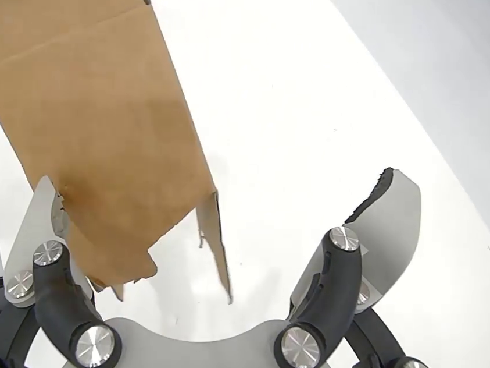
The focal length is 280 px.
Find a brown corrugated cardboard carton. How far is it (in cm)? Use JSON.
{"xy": [71, 60], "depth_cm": 11.5}
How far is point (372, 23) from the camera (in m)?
1.406
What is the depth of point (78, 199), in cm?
13.4
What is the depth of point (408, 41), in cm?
138.1
